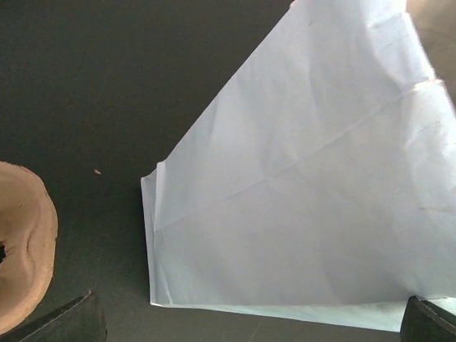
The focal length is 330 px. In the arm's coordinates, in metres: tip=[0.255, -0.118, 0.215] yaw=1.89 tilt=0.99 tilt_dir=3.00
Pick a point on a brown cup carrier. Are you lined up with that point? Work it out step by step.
Brown cup carrier: at (19, 211)
Going straight down, the gripper lands at: (105, 330)
Offset right in the picture ≈ -0.075 m
Offset up in the picture ≈ 0.072 m
Picture right, in the arm's axes = (cos(yaw), sin(yaw)) = (cos(1.89), sin(1.89)) = (-0.314, 0.949)
Picture up, in the arm's axes = (-sin(yaw), cos(yaw)) = (-0.949, -0.314)
Move = offset right × picture right + offset up × picture up = -0.075 × (-0.314, 0.949) + 0.072 × (-0.949, -0.314) = (-0.045, -0.094) m
New position = tip + move = (0.255, -0.118) + (-0.045, -0.094) = (0.210, -0.212) m
Length of the move = √((-0.045)² + (-0.094)²) = 0.104 m
Lined up (within 0.02 m)? 0.104 ≥ 0.02, so no
